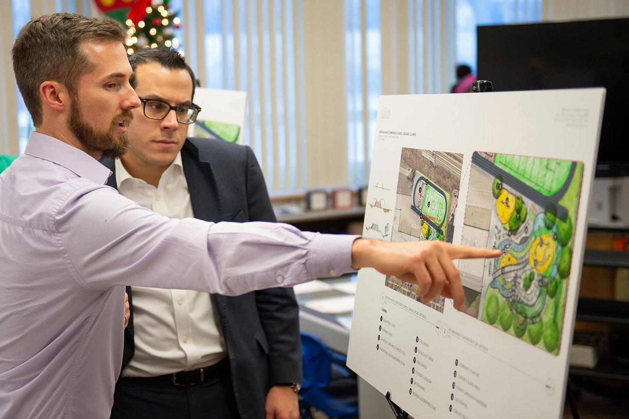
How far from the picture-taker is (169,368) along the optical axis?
159cm

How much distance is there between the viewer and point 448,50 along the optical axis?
5.81 m

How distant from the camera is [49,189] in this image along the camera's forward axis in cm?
109

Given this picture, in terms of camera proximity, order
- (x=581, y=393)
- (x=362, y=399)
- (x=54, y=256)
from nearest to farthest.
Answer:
1. (x=54, y=256)
2. (x=362, y=399)
3. (x=581, y=393)

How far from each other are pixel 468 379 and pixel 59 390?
81 cm

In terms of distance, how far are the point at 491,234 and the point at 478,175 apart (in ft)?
0.40

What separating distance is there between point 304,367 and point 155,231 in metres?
1.76

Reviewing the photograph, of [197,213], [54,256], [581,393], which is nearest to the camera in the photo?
[54,256]

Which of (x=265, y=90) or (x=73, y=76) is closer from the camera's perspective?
(x=73, y=76)

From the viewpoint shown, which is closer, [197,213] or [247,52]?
[197,213]

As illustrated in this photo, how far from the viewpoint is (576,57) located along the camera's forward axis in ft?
9.15

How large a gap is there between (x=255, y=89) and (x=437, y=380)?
4.17m

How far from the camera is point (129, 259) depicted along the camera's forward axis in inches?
39.9

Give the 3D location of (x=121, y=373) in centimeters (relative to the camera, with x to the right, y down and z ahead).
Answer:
(-51, 44, 159)

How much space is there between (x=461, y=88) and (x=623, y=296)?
7.06ft

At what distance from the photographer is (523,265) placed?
1.07m

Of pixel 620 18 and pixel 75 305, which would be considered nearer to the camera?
pixel 75 305

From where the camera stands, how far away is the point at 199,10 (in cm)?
488

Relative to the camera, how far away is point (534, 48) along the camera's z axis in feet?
9.02

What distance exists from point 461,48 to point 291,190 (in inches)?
88.1

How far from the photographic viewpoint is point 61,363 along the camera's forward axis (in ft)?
3.87

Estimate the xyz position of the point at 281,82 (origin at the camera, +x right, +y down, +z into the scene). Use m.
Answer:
(-0.29, -1.11, 5.20)

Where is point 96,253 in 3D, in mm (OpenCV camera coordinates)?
(-373, 75, 1023)
